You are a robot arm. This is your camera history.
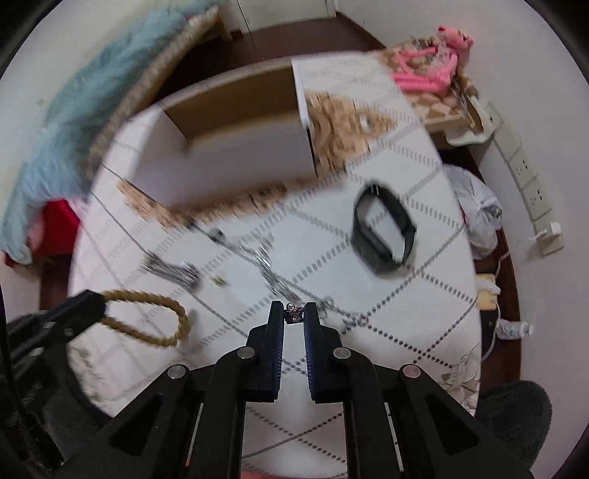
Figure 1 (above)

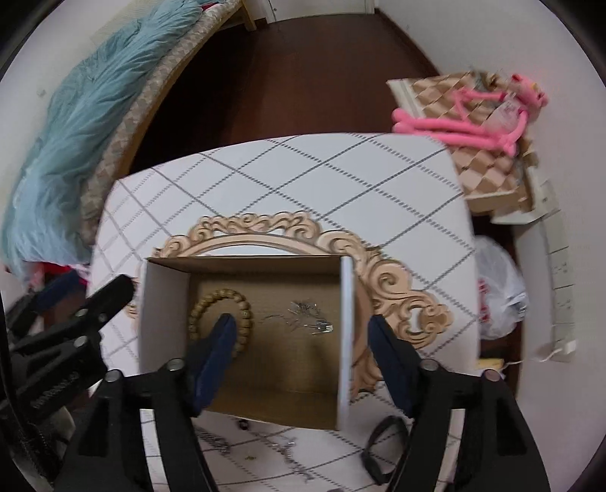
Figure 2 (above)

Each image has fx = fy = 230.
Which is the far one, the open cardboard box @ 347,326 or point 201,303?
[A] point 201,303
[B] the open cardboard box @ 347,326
A
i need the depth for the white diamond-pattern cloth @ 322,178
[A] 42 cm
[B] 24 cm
B
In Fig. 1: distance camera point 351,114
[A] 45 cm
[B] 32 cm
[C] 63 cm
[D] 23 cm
D
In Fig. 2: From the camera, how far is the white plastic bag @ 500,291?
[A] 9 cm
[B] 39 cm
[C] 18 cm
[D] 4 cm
B
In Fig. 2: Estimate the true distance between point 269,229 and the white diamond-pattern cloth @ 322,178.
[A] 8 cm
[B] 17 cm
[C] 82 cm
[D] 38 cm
A
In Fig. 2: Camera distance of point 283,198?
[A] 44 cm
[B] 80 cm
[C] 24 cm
C
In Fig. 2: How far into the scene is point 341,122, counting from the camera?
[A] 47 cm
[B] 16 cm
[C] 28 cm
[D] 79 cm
D
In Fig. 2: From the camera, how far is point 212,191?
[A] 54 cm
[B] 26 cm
B
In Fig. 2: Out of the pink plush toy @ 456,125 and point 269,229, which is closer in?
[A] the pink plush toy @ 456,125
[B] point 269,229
B
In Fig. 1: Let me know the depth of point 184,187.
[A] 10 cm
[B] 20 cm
B
